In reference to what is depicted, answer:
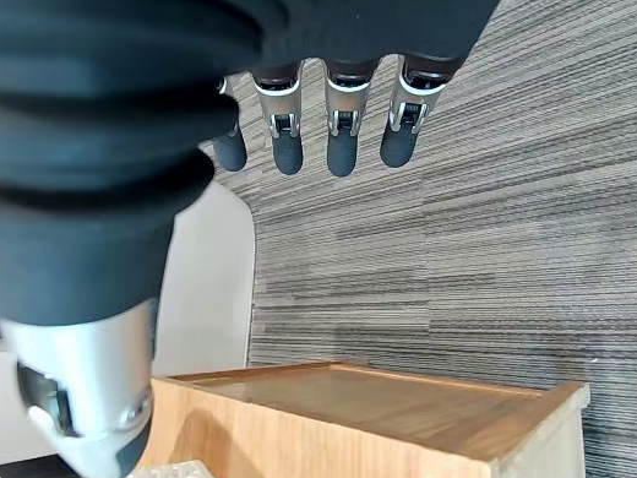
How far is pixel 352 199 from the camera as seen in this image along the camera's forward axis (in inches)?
30.36

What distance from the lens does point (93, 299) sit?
0.07 metres

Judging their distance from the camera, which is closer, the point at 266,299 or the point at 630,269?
the point at 630,269

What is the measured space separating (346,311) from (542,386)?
0.34 meters

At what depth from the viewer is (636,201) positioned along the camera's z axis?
488 mm

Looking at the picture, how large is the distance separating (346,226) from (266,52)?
705mm

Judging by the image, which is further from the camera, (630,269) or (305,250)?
(305,250)

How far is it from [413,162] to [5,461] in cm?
78.2

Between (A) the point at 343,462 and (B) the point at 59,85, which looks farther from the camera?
(A) the point at 343,462

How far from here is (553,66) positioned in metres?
0.58

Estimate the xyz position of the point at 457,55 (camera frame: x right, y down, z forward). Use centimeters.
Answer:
(3.2, -4.2, 9.0)

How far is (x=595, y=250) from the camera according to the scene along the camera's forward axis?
1.656 ft

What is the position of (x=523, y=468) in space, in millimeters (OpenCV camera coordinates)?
(116, 130, 217)

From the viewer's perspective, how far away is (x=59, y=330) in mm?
66

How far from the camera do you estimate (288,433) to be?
0.25 m

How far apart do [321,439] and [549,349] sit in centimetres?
41.4

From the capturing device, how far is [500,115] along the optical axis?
615 millimetres

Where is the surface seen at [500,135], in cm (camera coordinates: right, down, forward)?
(27.9, -15.9, 60.9)

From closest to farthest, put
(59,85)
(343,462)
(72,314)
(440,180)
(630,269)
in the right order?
1. (59,85)
2. (72,314)
3. (343,462)
4. (630,269)
5. (440,180)

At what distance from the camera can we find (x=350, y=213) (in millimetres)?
768

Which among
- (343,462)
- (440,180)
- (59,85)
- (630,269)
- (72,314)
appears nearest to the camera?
(59,85)

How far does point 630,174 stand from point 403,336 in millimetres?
383

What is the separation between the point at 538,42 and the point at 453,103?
5.50 inches
